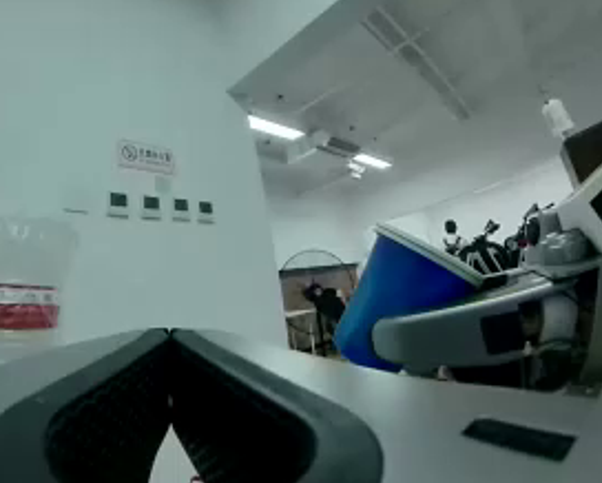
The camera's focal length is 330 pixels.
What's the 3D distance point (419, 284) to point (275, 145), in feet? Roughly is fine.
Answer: about 16 ft
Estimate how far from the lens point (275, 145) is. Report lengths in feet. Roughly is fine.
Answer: about 16 ft
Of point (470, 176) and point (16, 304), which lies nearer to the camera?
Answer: point (16, 304)
